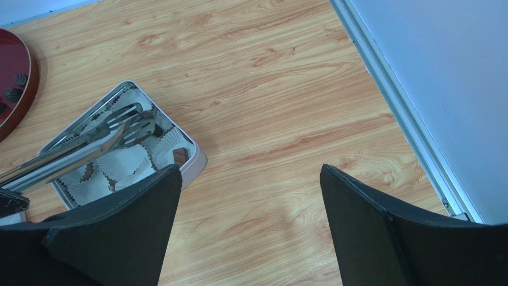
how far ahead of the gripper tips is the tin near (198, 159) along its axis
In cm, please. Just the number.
13.0
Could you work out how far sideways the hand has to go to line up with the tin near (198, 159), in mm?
74 left
